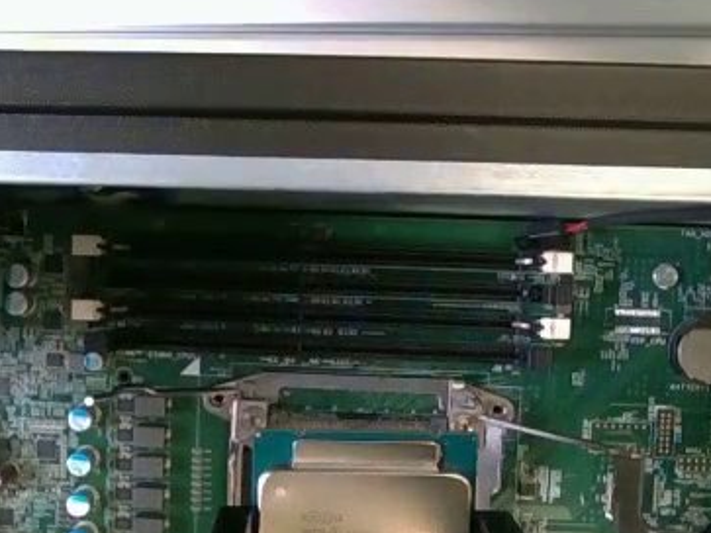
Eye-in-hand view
Q: distance between the surface at (337, 140) and the surface at (49, 265)? Give it in centimeters.
=> 18.3
Q: distance between the surface at (361, 498) and the surface at (294, 63)? Give it in centimeters.
=> 7.8
Q: distance between the surface at (543, 367) and the surface at (40, 298)? Give it in centimeters.
=> 17.2
camera to the surface at (659, 200) distance pls
Give it in centimeters.
=> 11.1
distance from camera to the surface at (40, 298)? Give it in centimeters.
=> 25.8
Distance to the surface at (543, 367) exceeds distance to the surface at (361, 498) by how much? Give it in centimeters.
=> 11.7
Tell me the distance from the viewpoint to the surface at (49, 265). Give it in centimeters.
=> 25.9
